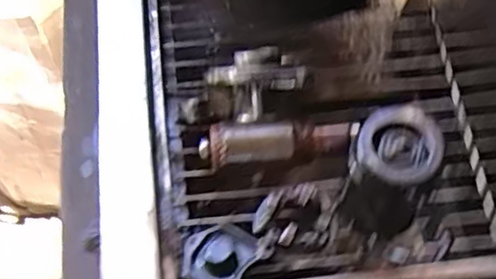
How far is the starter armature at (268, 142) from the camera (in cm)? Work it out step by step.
Edge pixels: (199, 147), (355, 136)
True size ≈ 14.6 cm
Apparent size = √((355 − 199)² + (147 − 136)²) = 156 px
Focal length ≈ 620 px
Distance = focal length × true size ÷ apparent size = 620 × 14.6 ÷ 156 = 58.0 cm
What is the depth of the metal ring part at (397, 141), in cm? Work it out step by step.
Edge pixels: (350, 147), (445, 147)
True size ≈ 7.5 cm
Apparent size = 445 − 350 = 95 px
Distance = focal length × true size ÷ apparent size = 620 × 7.5 ÷ 95 = 48.9 cm
